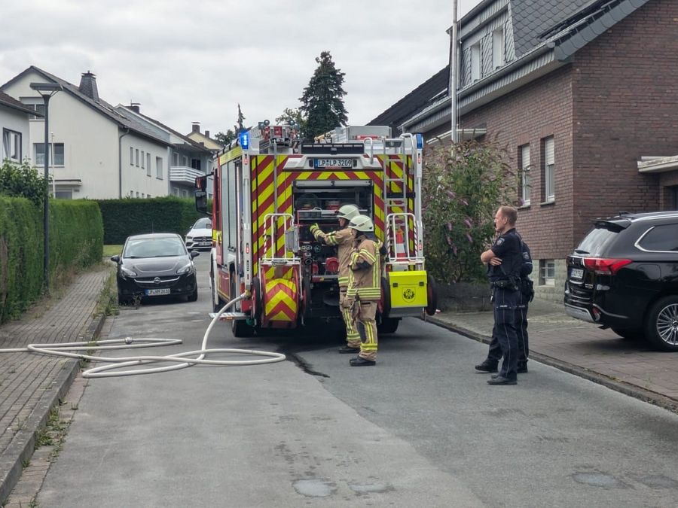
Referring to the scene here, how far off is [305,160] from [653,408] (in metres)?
6.74

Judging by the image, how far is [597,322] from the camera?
513 inches

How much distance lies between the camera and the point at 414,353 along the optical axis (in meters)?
13.8

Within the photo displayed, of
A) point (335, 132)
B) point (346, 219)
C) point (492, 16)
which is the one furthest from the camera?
point (492, 16)

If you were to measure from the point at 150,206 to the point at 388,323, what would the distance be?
42118 millimetres

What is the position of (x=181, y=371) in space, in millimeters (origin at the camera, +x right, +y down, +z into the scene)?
(-1878, 1399, 12693)

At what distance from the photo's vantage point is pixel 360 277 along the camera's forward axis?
12.8 metres

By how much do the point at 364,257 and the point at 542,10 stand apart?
1319 centimetres

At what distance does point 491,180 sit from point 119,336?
7152 millimetres

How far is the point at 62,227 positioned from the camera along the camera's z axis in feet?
93.1

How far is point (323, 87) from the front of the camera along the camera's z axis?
53819 millimetres

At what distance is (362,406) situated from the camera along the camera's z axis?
32.1 feet

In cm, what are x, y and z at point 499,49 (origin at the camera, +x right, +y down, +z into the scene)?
(384, -490, 2528)

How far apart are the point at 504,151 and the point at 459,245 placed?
10.9ft

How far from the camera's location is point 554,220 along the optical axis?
21.4 metres

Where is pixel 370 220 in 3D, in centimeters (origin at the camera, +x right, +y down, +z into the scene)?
(39, -42, 1309)

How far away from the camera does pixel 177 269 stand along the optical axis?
2352 centimetres

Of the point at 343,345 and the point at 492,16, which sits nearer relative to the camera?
the point at 343,345

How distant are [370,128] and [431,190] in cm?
411

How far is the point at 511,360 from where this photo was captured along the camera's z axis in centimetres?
1091

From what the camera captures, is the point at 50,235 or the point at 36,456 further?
the point at 50,235

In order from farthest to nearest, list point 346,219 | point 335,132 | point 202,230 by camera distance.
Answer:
point 202,230 > point 335,132 > point 346,219

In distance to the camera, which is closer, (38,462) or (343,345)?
(38,462)
